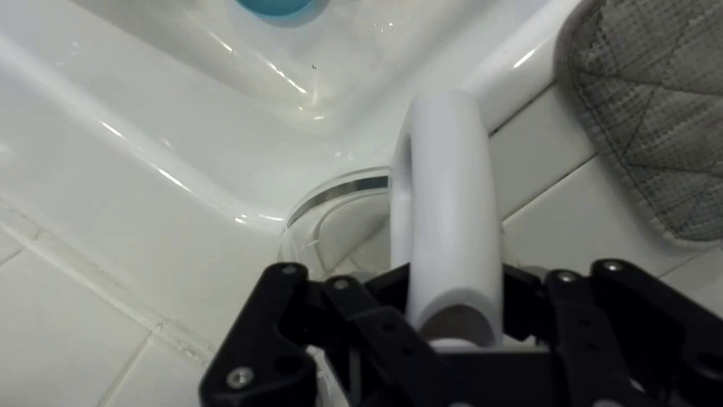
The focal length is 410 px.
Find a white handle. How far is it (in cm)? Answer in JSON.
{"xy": [452, 209], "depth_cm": 13.9}
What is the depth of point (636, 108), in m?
0.24
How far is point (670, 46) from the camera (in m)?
0.22
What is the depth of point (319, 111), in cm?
44.3
